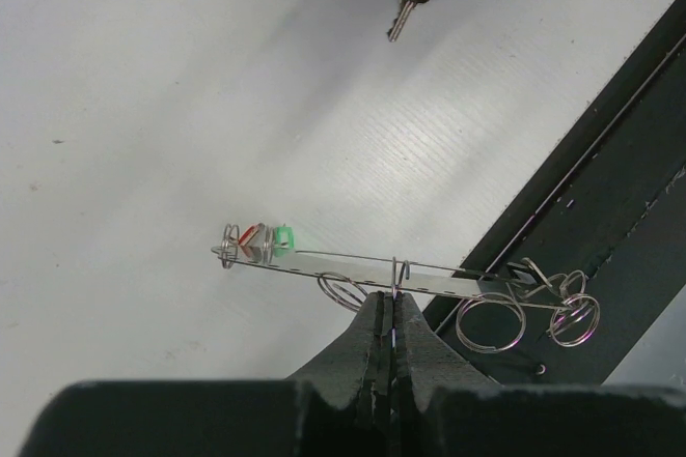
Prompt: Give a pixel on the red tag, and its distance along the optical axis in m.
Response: (251, 231), 0.318 m

